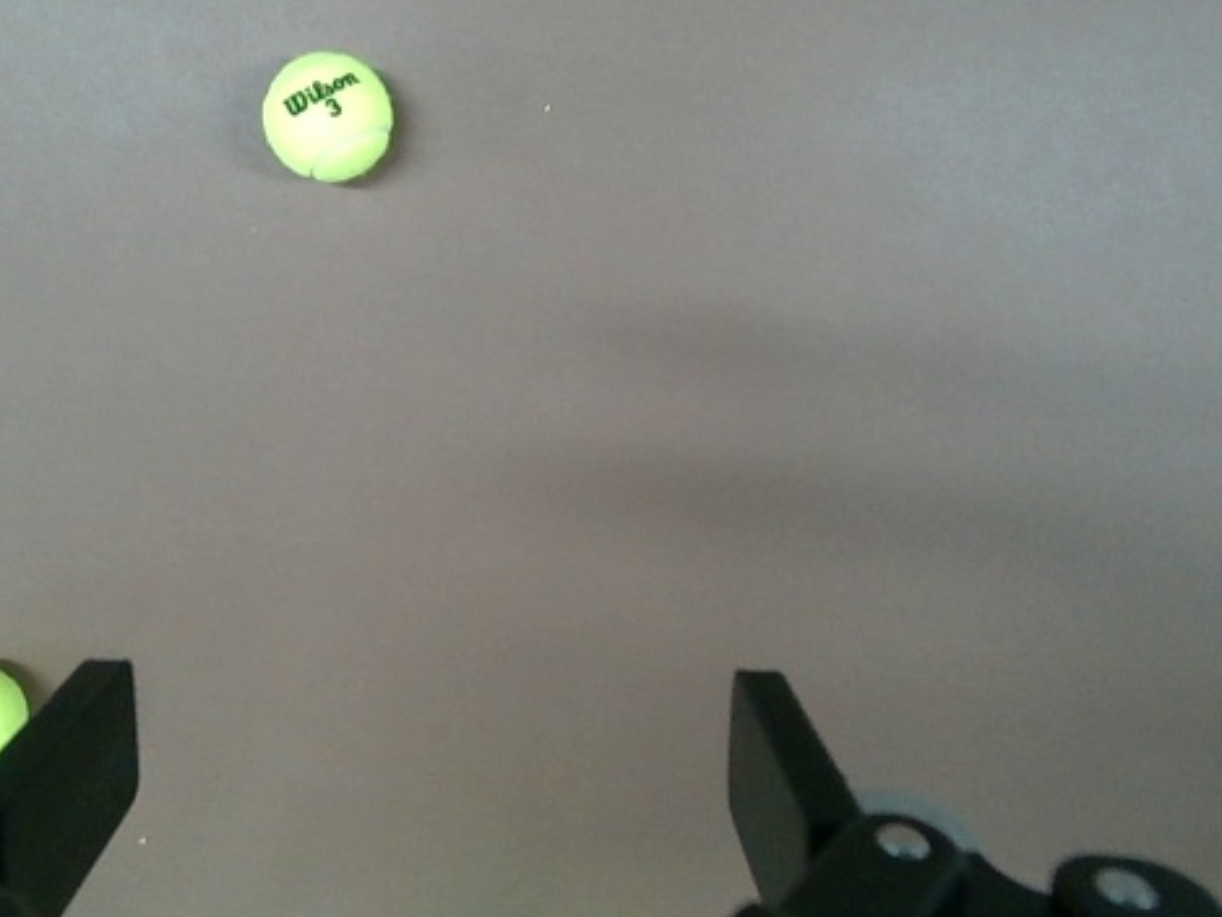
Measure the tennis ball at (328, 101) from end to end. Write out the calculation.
True size ≈ 6.6 cm
Endpoints: (328, 53), (328, 181)
Apparent size = 181 - 53 = 128 px
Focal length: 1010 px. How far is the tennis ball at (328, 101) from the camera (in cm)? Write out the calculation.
Depth = focal length * true size / apparent size = 1010 * 6.6 / 128 = 52.1 cm
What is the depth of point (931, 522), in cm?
63.1
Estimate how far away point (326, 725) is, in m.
0.640
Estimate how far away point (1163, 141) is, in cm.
59.7
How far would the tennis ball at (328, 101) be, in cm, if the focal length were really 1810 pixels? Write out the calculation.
Depth = focal length * true size / apparent size = 1810 * 6.6 / 128 = 93.3 cm
